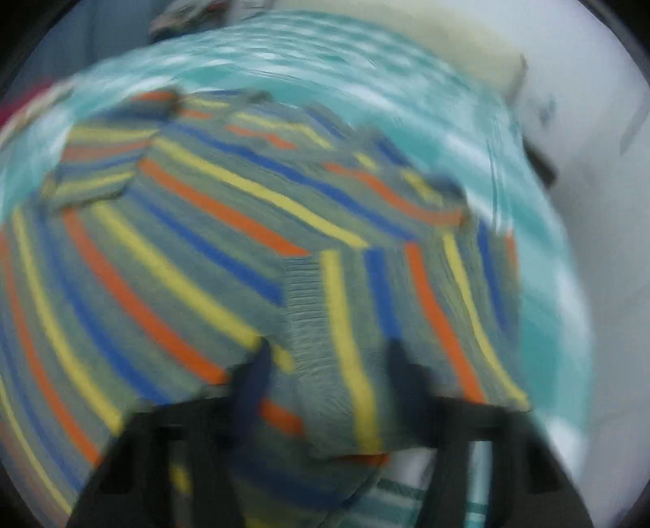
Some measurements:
In the real scene, the point at 451,267 and the point at 356,368 are separated by 9.5cm, point to point.
In the real scene, the point at 137,199 and the point at 515,372 are separated by 29.0cm, point to point.
In the real scene, the point at 339,112 and the point at 281,284 are separated by 22.7cm, point to point.
The distance from the camera to the point at 281,284 is 13.1cm.
The point at 451,267 lies at roughly 15.4cm from the camera.
